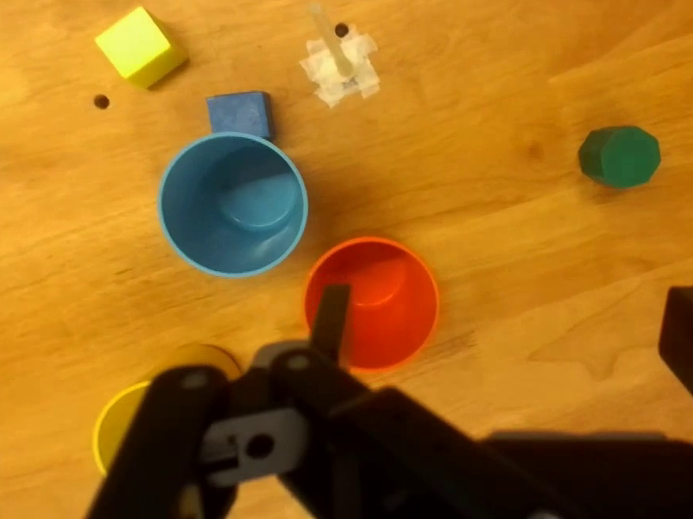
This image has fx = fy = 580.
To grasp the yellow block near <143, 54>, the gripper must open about 3.5 centimetres.
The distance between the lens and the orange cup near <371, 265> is 39.8 centimetres.
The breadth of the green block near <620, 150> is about 5.0 centimetres.
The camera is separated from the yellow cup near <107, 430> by 31.8 centimetres.
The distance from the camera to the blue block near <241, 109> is 34.8 centimetres.
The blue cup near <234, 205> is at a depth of 38.6 centimetres.
